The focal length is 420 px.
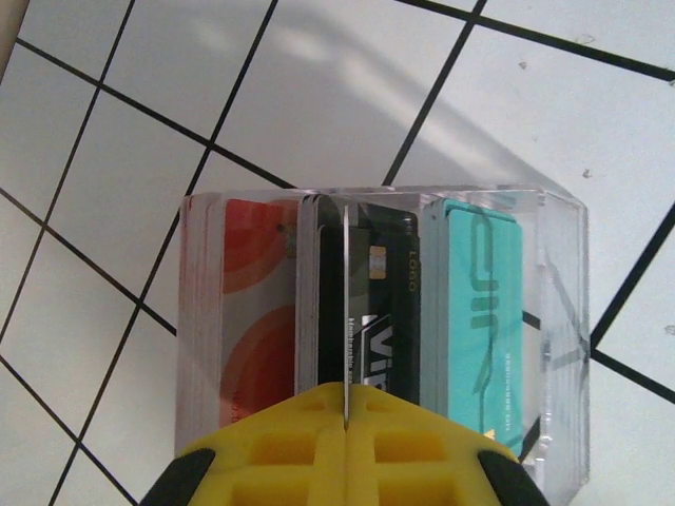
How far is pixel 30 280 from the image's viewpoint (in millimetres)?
278

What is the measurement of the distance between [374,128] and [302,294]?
0.322 ft

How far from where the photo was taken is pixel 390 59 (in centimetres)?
18.7

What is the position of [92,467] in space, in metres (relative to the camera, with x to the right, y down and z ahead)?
(-0.146, 0.128, 0.248)

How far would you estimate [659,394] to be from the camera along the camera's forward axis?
0.144 m

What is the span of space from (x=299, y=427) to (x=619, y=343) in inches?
5.28

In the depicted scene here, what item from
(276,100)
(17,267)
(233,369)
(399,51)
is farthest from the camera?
(17,267)

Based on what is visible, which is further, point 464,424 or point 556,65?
point 556,65

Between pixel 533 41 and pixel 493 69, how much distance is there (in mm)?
17

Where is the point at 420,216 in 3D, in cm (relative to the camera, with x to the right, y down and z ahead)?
(2.6, -1.2, 12.6)

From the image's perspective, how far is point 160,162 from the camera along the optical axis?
237mm

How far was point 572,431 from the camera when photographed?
0.499 ft

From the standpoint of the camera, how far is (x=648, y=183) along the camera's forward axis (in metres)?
0.148

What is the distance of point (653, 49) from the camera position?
0.149 m

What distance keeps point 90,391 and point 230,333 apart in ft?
0.615

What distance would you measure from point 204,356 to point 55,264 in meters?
0.208

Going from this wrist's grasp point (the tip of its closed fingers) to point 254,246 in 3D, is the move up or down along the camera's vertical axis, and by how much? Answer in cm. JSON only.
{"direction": "up", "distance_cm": 3.7}

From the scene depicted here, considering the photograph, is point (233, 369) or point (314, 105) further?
point (314, 105)

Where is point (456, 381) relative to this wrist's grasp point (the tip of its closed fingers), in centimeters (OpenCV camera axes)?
(3.4, 0.3, 2.8)

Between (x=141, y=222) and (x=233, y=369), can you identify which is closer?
(x=233, y=369)

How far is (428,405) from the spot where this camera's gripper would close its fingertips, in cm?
3.8

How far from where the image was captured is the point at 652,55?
0.150 metres

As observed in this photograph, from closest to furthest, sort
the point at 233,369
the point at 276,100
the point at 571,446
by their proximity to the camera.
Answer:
the point at 233,369 < the point at 571,446 < the point at 276,100

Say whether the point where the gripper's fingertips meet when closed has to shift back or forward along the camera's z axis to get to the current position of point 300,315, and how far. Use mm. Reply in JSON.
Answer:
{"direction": "forward", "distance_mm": 32}

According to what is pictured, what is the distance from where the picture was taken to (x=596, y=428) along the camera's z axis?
0.151 m

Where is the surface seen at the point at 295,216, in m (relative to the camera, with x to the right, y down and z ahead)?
(-0.013, -0.012, 0.134)

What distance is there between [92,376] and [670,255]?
0.296 m
